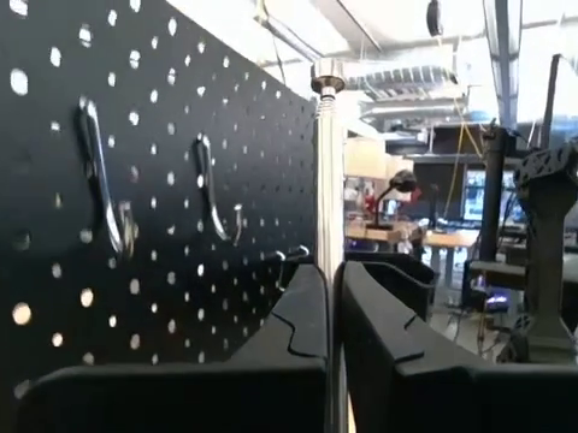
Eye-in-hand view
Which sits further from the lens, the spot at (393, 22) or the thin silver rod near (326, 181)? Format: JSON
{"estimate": "spot at (393, 22)"}
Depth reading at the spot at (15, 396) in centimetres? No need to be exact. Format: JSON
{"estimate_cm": 13}
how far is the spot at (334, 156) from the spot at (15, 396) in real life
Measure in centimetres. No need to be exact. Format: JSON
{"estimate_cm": 13}
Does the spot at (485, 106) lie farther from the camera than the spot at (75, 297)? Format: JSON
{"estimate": true}
